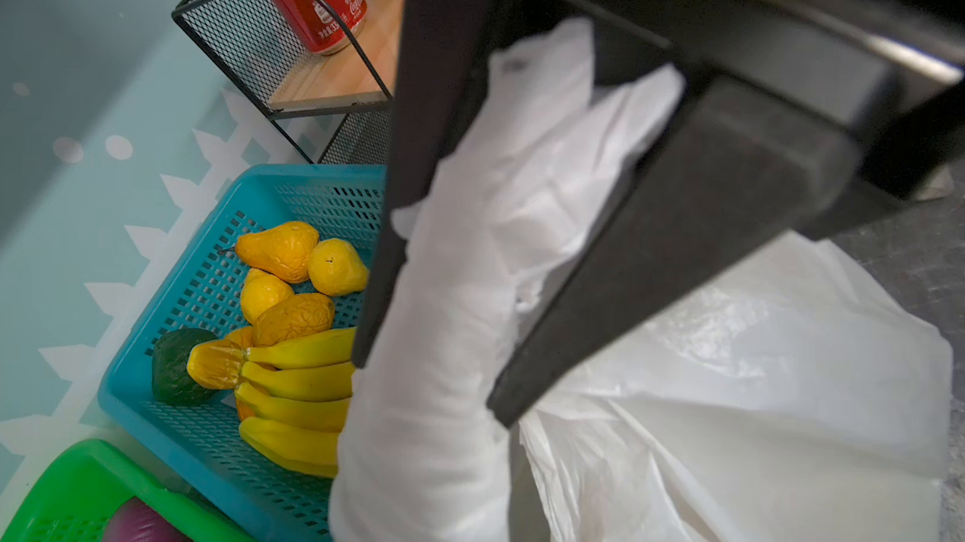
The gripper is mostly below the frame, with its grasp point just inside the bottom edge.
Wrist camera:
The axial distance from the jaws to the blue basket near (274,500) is 11.1 cm.
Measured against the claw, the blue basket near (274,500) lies left.
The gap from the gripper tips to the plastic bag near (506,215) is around 7.2 cm.
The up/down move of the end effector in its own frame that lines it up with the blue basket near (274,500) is 14.1 cm down.
